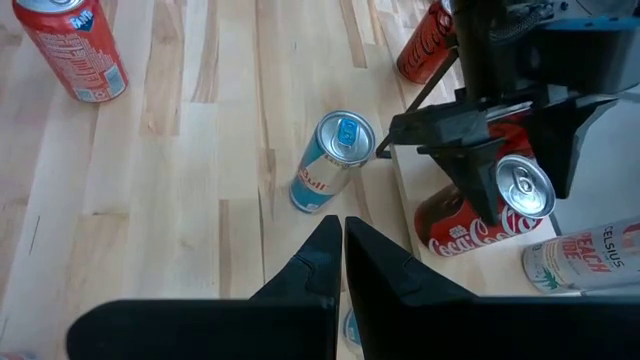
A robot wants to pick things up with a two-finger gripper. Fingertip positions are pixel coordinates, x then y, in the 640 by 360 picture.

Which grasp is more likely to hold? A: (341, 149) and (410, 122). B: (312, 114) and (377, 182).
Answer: B

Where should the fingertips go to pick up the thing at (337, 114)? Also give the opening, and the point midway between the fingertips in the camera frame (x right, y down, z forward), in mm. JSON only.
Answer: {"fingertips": [[301, 132], [370, 175]], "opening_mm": 74, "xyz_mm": [17, -22, 297]}

